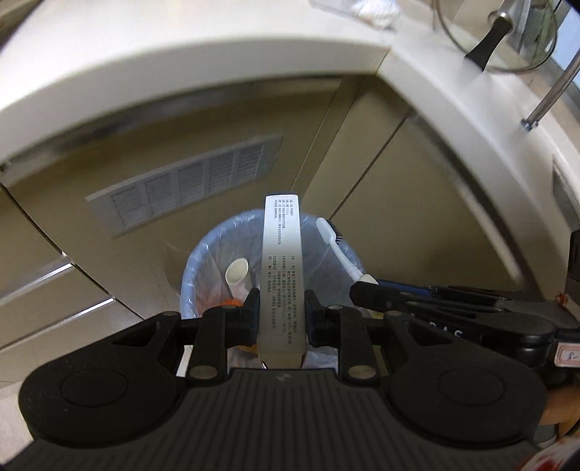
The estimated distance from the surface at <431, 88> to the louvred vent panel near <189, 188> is 28 cm.
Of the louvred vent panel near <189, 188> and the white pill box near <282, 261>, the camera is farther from the louvred vent panel.
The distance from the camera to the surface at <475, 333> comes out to 10 cm.
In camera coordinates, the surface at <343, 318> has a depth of 9 cm.
